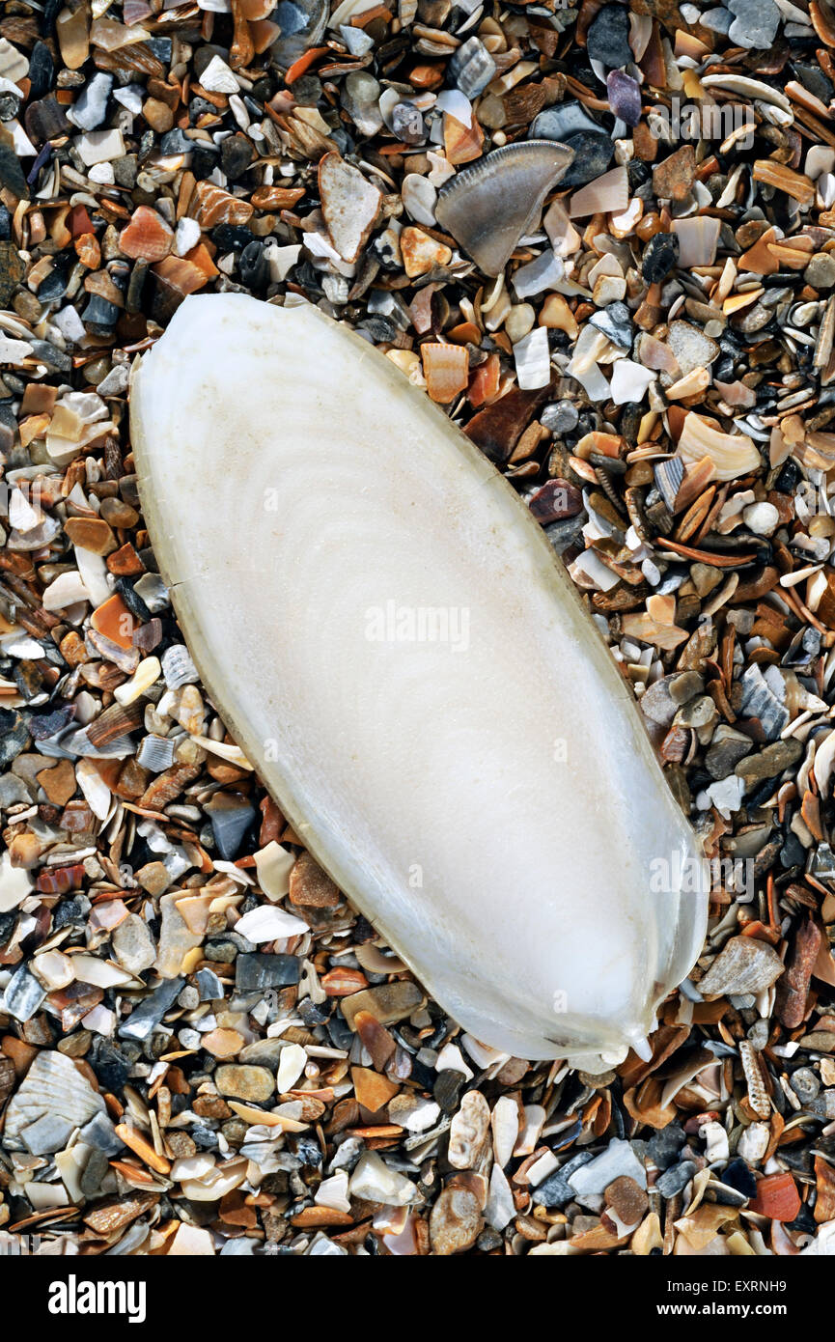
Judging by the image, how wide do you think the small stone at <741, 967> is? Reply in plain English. Width-wise, the small stone at <741, 967> comes in at 0.010 metres.
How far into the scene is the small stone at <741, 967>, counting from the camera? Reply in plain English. Measured from the camera, the small stone at <741, 967> is 0.275 metres away.
